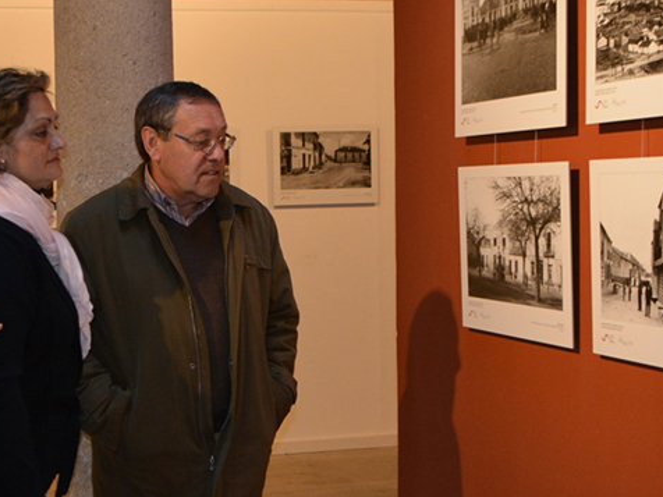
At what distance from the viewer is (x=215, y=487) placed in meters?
2.95

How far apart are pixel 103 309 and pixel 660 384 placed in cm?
136

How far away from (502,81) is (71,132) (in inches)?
51.7

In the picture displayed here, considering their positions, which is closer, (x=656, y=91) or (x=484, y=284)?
(x=656, y=91)

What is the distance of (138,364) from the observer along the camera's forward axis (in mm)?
2925

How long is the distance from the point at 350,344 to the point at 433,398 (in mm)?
4427

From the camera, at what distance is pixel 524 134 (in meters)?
3.35

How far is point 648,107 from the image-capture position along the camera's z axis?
2.81m

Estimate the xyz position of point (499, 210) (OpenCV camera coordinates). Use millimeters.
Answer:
(473, -104, 3423)

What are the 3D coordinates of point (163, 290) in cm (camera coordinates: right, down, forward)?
(-42, 10, 294)

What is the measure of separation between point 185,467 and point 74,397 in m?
0.46

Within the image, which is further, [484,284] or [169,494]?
[484,284]

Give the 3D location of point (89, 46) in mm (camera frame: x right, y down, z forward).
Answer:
(-740, -615, 3656)

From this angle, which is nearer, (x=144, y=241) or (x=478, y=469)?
(x=144, y=241)

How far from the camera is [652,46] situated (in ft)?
9.18

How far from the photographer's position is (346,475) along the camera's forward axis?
24.2 ft

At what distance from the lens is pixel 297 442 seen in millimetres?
8145

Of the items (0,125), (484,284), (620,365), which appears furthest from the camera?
(484,284)

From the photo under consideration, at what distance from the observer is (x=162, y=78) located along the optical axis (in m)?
3.72

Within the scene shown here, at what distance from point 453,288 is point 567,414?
2.26 feet

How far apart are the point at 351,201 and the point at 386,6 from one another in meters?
1.36

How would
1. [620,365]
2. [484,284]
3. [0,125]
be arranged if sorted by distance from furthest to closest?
[484,284]
[620,365]
[0,125]

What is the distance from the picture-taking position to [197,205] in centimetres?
303
